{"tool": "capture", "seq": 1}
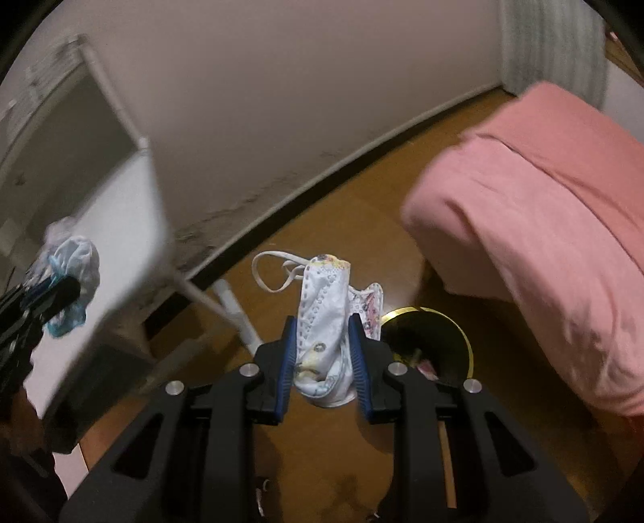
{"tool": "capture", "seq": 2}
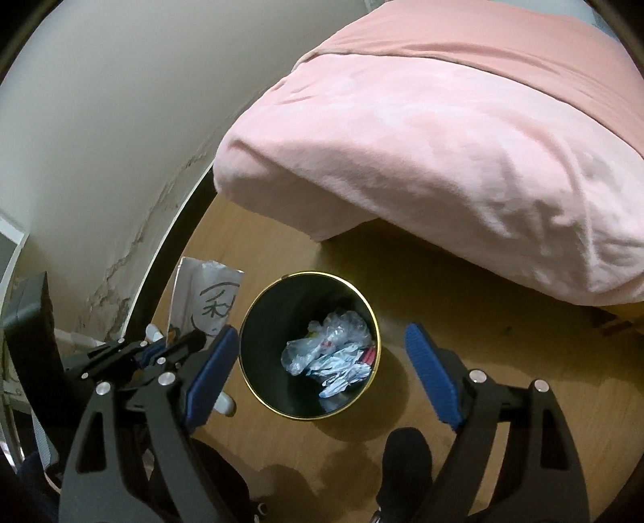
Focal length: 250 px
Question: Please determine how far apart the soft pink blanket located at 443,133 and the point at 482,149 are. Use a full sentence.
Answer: A straight line from the soft pink blanket located at 443,133 to the point at 482,149 would be 44 millimetres long.

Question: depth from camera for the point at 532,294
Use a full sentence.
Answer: The depth at the point at 532,294 is 474 millimetres.

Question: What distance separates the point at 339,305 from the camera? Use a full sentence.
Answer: The point at 339,305 appears at a camera distance of 553 millimetres.

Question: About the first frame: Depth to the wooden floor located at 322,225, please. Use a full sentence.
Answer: The wooden floor located at 322,225 lies at roughly 1019 millimetres from the camera.

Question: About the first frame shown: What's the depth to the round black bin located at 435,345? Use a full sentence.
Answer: The distance between the camera and the round black bin located at 435,345 comes out to 613 millimetres.

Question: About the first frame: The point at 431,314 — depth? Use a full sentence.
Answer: The z-distance from the camera to the point at 431,314 is 495 millimetres.

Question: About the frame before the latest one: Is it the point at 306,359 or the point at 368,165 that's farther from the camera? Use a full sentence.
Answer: Of the point at 306,359 and the point at 368,165, the one farther from the camera is the point at 368,165.

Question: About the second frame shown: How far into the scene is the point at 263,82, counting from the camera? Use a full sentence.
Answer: In camera coordinates, the point at 263,82 has a depth of 983 millimetres.

